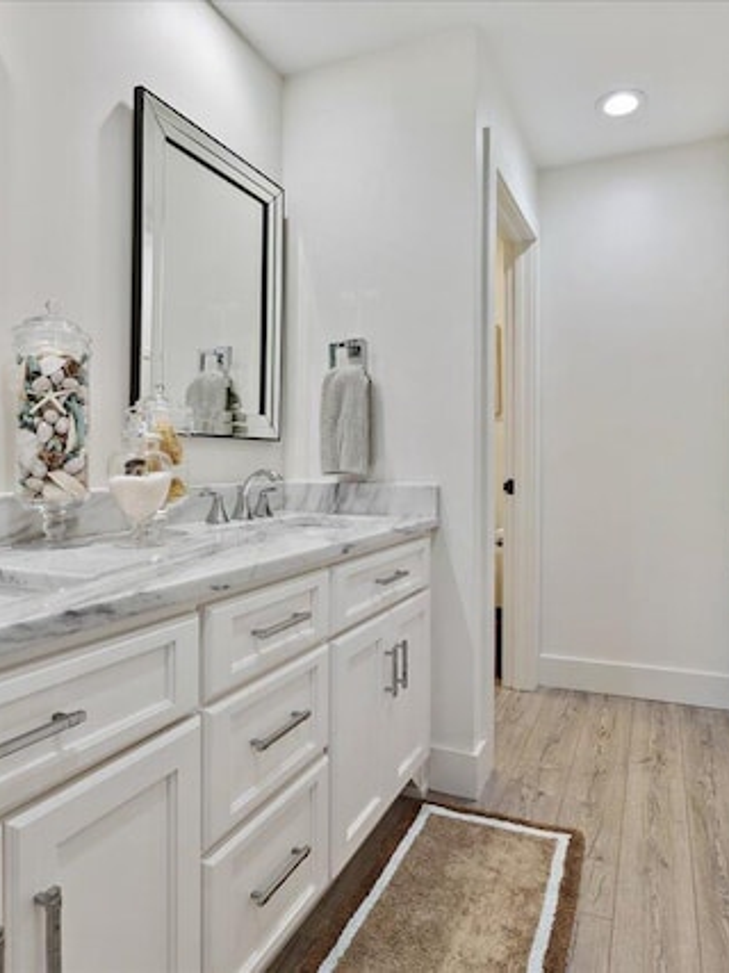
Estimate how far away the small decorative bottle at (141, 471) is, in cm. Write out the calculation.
Edges: (142, 402), (148, 542)
Real size ≈ 30.5 cm
Size in the image = √((148 - 142)² + (542 - 402)²) = 140 px
Focal length ≈ 620 px
Distance from the camera = focal length · real size / size in the image = 620 · 30.5 / 140 = 135.1 cm
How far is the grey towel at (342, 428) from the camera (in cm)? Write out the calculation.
Edges: (345, 363), (345, 477)
Real size ≈ 37.0 cm
Size in the image = 477 - 363 = 114 px
Distance from the camera = focal length · real size / size in the image = 620 · 37.0 / 114 = 201.2 cm
